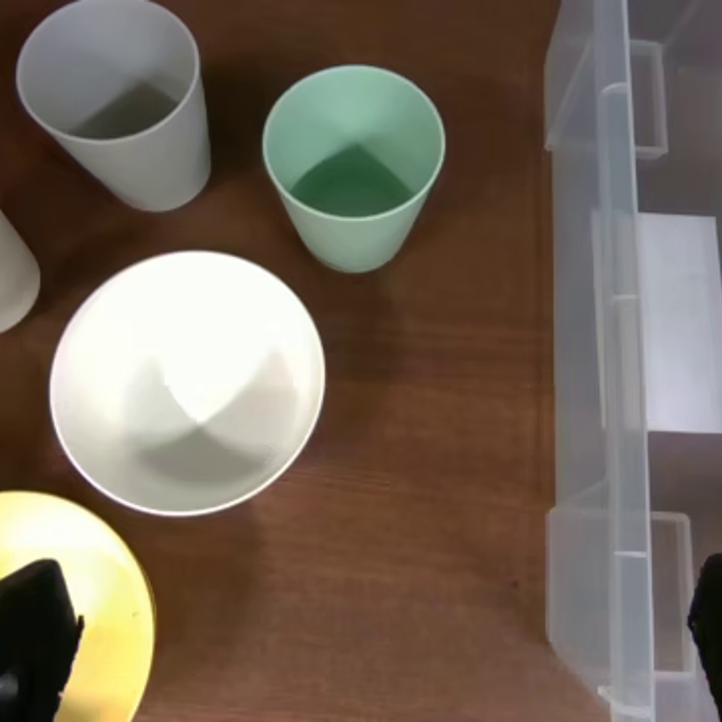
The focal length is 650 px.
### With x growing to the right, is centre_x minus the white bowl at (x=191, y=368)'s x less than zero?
No.

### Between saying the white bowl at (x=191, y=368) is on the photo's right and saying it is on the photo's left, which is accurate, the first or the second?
The second.

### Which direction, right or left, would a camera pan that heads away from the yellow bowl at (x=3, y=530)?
Right.

